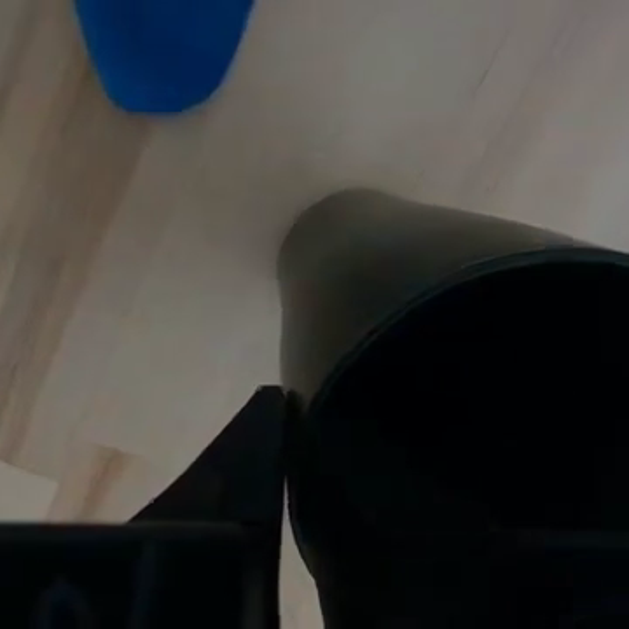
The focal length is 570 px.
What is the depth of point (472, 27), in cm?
18.9
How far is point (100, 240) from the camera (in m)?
0.210
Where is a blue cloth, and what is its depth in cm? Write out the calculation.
Position in the image: (161, 42)
Edge pixels: (91, 56), (233, 56)
Size in pixels = 233 - 91 = 142 px
Physical size ≈ 4.6 cm
Depth = focal length * physical size / size in pixels = 570 * 4.6 / 142 = 18.5 cm
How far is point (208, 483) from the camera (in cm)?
6.8
